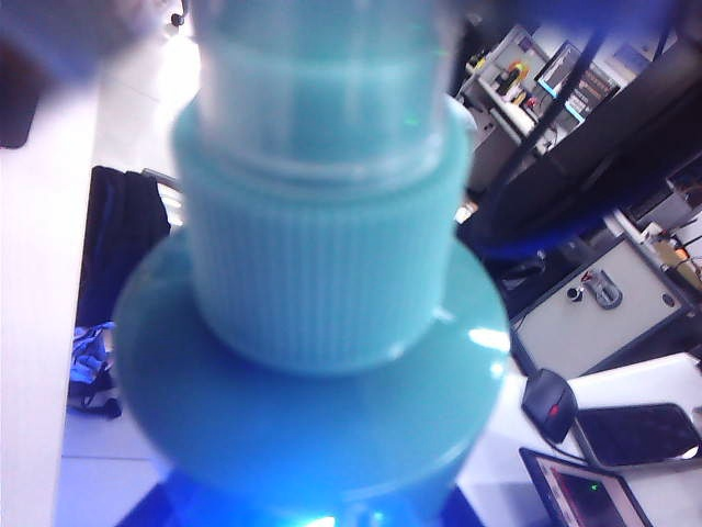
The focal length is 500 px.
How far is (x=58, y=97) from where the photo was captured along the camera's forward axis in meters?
0.411

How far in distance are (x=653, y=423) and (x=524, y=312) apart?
5.442 feet

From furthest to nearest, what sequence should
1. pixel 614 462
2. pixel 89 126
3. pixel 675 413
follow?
1. pixel 675 413
2. pixel 614 462
3. pixel 89 126

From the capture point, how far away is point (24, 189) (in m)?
0.329

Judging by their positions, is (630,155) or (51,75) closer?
(630,155)

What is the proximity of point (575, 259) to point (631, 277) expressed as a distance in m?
0.245

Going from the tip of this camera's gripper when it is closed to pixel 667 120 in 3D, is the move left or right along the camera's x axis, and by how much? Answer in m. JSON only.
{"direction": "right", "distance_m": 0.197}

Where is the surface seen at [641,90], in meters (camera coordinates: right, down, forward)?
(0.180, -0.111, 0.320)

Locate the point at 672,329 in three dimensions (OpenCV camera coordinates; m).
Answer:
(1.133, 0.236, 1.815)

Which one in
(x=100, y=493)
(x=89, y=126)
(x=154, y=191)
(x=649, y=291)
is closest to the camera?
(x=89, y=126)

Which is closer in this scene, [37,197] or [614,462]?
[37,197]

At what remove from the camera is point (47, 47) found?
441 millimetres

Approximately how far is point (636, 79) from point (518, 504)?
37.6 centimetres

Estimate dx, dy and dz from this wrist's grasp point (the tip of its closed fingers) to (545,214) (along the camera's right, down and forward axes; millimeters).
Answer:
(136, -72, 247)

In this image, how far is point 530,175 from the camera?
352 millimetres

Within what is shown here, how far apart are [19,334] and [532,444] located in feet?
1.644

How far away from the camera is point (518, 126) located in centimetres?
212.1

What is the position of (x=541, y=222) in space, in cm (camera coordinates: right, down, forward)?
(12.5, -2.9, 34.4)

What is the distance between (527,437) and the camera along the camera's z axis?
1.838 ft

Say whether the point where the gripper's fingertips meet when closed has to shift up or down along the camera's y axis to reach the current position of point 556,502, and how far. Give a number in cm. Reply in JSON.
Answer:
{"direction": "down", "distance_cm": 17.6}

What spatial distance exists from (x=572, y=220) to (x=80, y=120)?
0.389 m

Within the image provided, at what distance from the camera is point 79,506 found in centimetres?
97.9

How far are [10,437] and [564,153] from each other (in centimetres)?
35.8

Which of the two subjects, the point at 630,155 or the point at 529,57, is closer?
the point at 630,155

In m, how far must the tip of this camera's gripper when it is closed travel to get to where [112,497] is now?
1.148

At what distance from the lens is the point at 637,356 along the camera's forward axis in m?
1.890

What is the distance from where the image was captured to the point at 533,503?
487 mm
